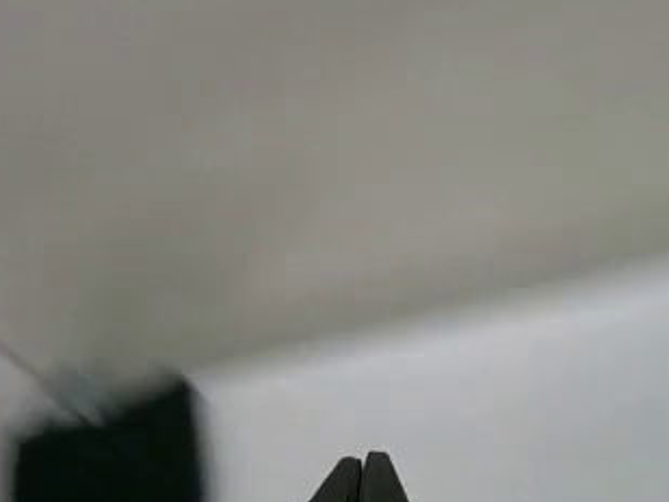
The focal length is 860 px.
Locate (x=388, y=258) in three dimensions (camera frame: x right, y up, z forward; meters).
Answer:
(0.044, -0.007, 0.685)

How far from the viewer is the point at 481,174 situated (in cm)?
59.5

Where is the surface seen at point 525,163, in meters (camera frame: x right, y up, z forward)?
(0.129, 0.058, 0.578)

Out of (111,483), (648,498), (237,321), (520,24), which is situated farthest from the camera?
(237,321)

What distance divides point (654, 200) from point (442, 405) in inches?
8.00

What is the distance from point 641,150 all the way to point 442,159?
0.131 metres

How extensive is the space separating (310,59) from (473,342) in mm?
222

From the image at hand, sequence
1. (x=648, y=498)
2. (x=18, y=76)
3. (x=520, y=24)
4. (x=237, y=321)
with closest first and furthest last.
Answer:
(x=648, y=498) → (x=520, y=24) → (x=18, y=76) → (x=237, y=321)

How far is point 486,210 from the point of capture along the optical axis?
62.1 cm

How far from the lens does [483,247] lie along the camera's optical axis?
0.652 meters

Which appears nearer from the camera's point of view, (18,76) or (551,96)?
(551,96)

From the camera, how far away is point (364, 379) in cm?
64.2

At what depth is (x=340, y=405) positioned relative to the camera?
0.638m

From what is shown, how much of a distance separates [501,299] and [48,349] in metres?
0.522

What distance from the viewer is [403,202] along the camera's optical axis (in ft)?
2.070

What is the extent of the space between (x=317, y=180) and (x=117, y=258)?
0.222 metres

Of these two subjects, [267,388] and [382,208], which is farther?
[267,388]

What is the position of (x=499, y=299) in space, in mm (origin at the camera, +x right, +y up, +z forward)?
(120, -36, 615)

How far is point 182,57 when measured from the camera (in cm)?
56.0

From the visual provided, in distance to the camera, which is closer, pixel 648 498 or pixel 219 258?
pixel 648 498

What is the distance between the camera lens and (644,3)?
0.470 meters

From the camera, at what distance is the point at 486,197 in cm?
61.1

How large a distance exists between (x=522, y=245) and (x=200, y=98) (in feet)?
0.827
